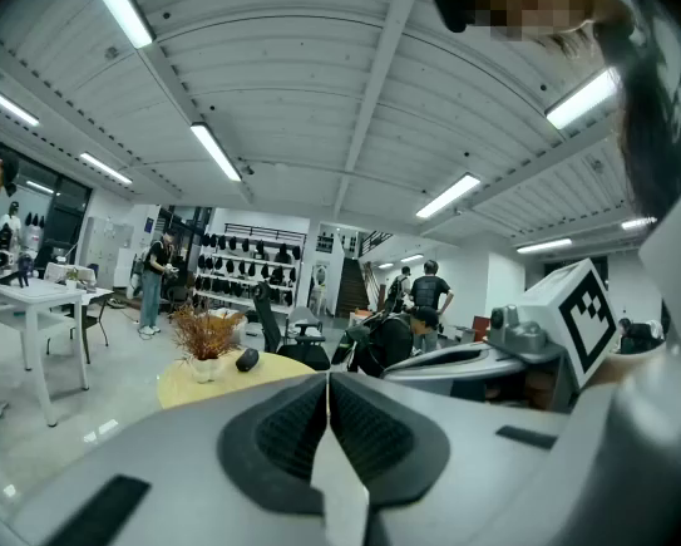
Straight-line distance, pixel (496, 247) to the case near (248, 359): 4.88 m.
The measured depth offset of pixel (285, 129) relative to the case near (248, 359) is 1.29 m.
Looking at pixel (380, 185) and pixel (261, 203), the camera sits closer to pixel (380, 185).
